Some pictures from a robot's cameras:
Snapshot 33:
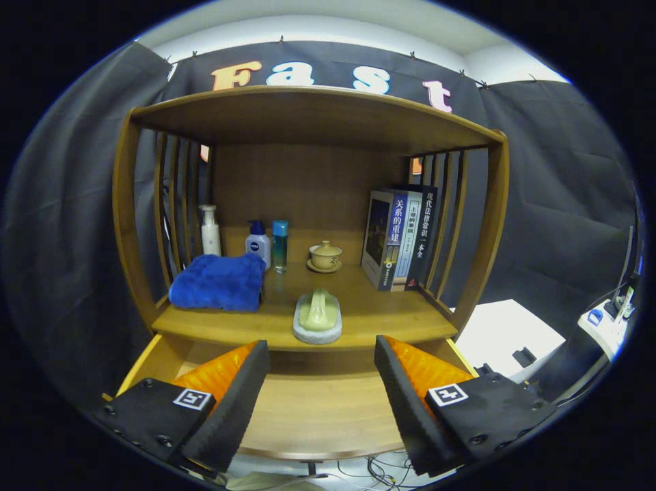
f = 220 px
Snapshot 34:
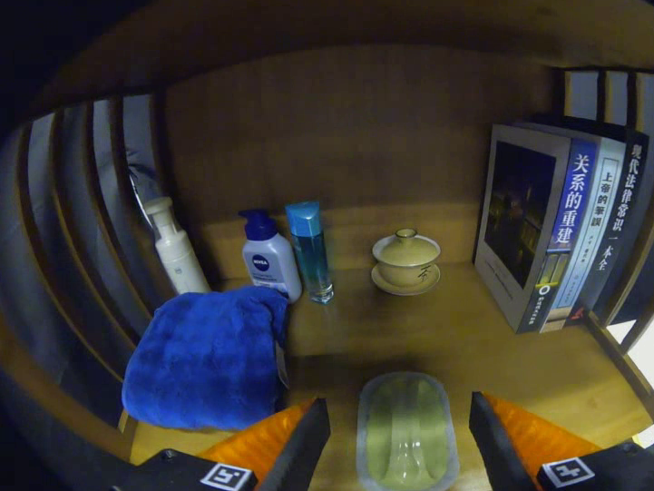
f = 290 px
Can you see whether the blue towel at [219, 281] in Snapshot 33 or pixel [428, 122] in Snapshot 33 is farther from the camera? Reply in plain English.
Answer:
Given the blue towel at [219, 281] in Snapshot 33 and pixel [428, 122] in Snapshot 33, the farther one from the lens is the blue towel at [219, 281] in Snapshot 33.
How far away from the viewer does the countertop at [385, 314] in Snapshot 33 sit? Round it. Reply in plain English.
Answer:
Measured from the camera, the countertop at [385, 314] in Snapshot 33 is 16in away.
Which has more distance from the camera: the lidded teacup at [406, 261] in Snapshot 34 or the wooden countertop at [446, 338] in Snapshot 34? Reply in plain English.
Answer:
As for the wooden countertop at [446, 338] in Snapshot 34 and the lidded teacup at [406, 261] in Snapshot 34, the farther away is the lidded teacup.
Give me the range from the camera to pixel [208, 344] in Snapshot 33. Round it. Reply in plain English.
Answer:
Pixel [208, 344] in Snapshot 33 has a depth from the camera of 15in.
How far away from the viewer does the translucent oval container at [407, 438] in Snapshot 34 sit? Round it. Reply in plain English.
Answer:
Along the camera's viewing axis, the translucent oval container at [407, 438] in Snapshot 34 is 6in out.
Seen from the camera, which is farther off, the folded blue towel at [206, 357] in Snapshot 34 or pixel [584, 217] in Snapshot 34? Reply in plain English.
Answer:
As for the folded blue towel at [206, 357] in Snapshot 34 and pixel [584, 217] in Snapshot 34, the farther away is the folded blue towel at [206, 357] in Snapshot 34.
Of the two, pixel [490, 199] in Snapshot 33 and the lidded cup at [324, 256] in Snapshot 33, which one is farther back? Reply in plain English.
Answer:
Given pixel [490, 199] in Snapshot 33 and the lidded cup at [324, 256] in Snapshot 33, the farther one from the lens is the lidded cup at [324, 256] in Snapshot 33.
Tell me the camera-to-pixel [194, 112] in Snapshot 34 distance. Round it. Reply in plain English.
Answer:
Pixel [194, 112] in Snapshot 34 appears at a camera distance of 14in.
